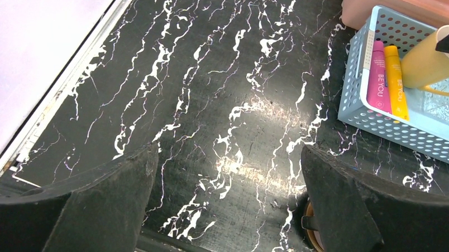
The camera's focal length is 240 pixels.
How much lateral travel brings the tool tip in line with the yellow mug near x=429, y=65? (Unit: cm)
33.8 cm to the right
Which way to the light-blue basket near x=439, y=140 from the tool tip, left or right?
Right
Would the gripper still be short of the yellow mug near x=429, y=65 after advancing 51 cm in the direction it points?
No
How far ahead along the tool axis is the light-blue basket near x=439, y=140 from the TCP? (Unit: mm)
127 mm
